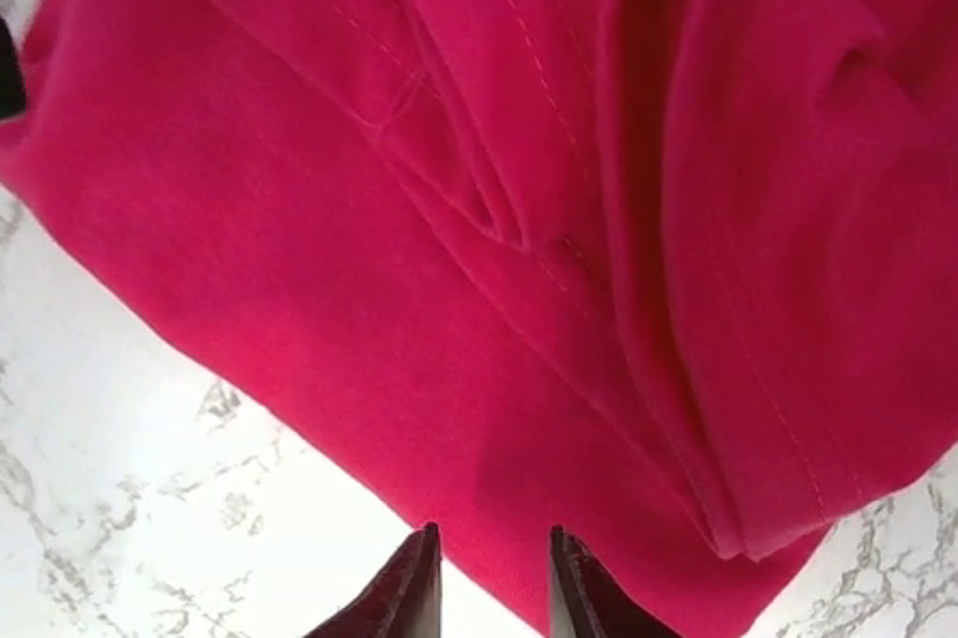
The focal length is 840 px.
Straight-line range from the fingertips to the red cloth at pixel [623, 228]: 6.0 cm.
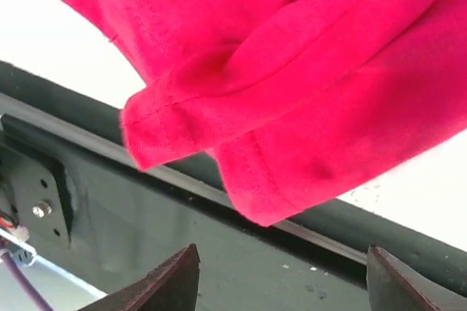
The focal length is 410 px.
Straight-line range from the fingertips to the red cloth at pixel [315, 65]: 6.7 cm.
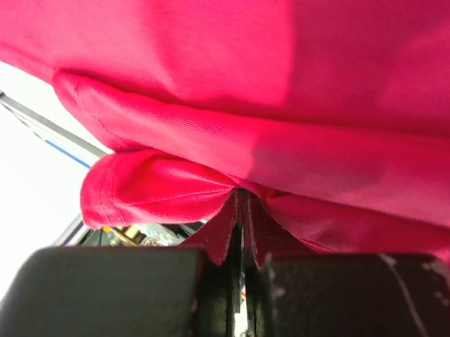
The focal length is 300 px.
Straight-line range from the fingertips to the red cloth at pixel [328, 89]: 7.7 cm.
